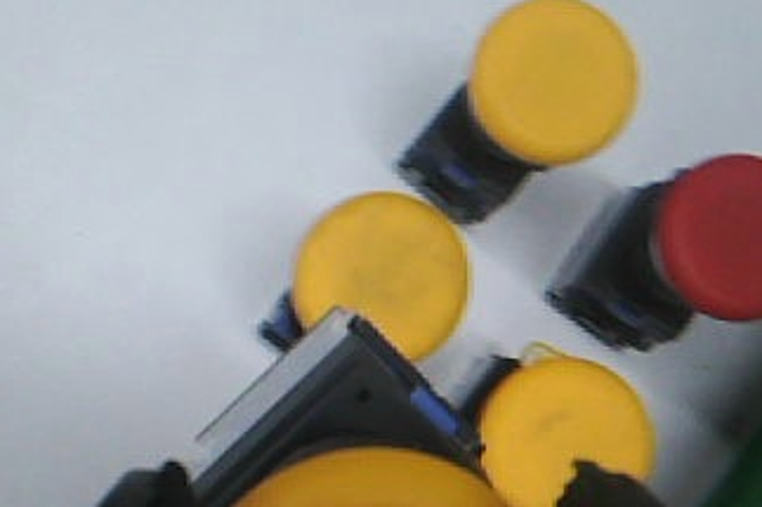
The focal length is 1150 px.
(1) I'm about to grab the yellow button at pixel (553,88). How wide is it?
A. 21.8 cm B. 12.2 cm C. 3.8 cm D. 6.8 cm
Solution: C
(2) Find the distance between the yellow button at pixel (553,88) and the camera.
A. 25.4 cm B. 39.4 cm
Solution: A
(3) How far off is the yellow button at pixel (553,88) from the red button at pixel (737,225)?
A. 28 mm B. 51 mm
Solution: B
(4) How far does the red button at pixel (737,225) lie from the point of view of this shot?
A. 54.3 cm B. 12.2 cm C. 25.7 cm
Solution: C
